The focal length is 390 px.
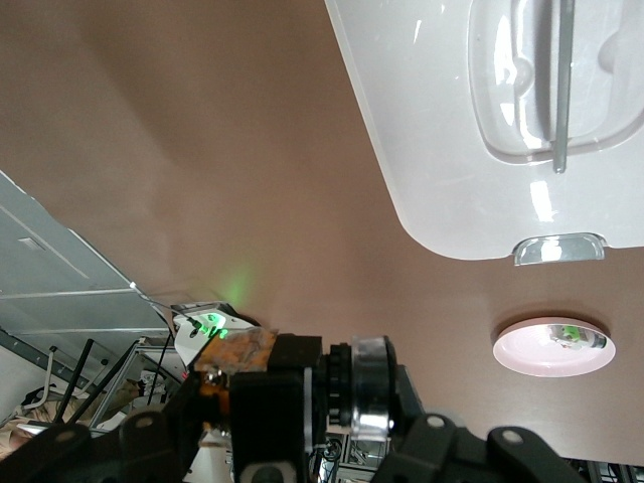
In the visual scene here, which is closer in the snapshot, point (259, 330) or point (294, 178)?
point (259, 330)

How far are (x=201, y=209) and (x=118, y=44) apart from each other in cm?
24.5

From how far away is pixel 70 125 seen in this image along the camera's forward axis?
1.732 ft

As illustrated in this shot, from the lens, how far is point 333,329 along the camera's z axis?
2.603 feet

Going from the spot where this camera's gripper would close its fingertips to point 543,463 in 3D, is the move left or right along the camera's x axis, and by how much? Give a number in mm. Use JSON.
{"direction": "right", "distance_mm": 63}

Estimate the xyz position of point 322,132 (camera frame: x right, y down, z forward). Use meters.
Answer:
(-0.003, -0.132, 0.456)

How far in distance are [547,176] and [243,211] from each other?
423mm

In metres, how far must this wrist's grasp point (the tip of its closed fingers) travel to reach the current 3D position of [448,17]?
0.205

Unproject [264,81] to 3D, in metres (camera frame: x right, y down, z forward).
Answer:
(-0.066, -0.179, 0.422)

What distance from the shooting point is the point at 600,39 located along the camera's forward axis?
20.4 cm

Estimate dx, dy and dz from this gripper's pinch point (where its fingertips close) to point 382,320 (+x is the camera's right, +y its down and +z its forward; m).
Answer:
(0.118, 0.078, 0.566)

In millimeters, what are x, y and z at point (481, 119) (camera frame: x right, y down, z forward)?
(101, -82, 251)

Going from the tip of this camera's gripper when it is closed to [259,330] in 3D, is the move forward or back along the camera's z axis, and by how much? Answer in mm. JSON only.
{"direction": "back", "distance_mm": 18}

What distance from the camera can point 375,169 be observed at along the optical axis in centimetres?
47.8

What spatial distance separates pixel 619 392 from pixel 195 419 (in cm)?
90.9

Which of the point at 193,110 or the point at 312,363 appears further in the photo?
the point at 193,110

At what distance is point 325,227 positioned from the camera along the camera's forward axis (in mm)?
574

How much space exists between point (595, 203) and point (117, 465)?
314 mm

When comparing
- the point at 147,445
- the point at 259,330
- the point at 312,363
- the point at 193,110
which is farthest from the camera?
the point at 193,110

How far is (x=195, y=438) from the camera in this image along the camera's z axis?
130 mm

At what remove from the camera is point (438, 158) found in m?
0.275

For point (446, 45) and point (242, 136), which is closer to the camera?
point (446, 45)

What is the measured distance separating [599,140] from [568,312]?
0.451 m

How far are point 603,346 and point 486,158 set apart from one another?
53.2 cm

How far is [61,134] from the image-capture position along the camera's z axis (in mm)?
543

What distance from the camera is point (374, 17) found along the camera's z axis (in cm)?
21.6

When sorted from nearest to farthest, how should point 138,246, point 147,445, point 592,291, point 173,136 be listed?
point 147,445 → point 173,136 → point 592,291 → point 138,246
